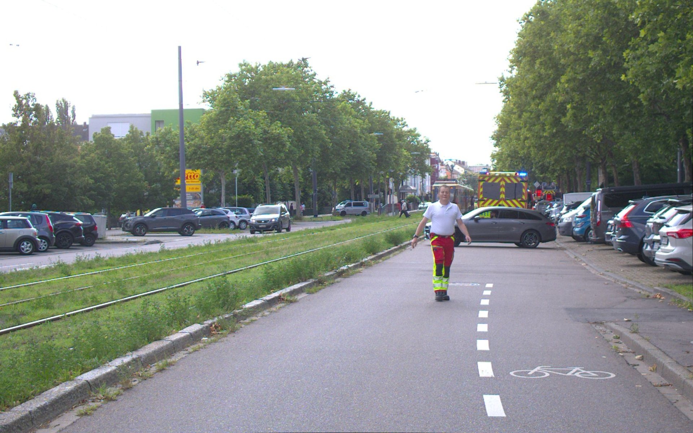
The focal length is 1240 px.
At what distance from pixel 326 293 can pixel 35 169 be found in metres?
50.9

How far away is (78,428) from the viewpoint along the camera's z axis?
8.07 meters

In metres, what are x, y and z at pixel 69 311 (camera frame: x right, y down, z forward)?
(-3.82, 1.38, 17.20)

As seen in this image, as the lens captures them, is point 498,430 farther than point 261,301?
No

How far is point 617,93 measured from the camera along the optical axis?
4222cm

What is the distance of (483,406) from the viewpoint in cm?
908

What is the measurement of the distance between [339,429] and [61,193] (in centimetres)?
6442

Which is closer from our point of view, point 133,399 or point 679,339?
point 133,399

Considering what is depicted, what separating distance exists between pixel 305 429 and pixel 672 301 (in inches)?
472

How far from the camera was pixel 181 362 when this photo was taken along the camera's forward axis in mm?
11044

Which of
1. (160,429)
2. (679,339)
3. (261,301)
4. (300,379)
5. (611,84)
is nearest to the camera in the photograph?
(160,429)

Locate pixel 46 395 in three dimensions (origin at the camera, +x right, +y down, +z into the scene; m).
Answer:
(-2.12, 1.29, 8.79)

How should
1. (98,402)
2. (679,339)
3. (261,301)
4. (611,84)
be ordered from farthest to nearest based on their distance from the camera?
(611,84) → (261,301) → (679,339) → (98,402)

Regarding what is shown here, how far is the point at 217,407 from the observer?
893 centimetres

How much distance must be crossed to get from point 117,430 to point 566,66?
40.1 metres

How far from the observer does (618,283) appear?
23.1 meters

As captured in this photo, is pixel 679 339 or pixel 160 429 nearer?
pixel 160 429

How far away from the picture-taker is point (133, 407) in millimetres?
8953

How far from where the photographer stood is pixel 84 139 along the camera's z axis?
69.7m

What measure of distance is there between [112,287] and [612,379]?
13241mm

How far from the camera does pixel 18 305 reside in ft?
58.8

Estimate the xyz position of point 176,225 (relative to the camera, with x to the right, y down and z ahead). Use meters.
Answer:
(-9.12, 0.71, 67.31)

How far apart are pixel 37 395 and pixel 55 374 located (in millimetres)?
730
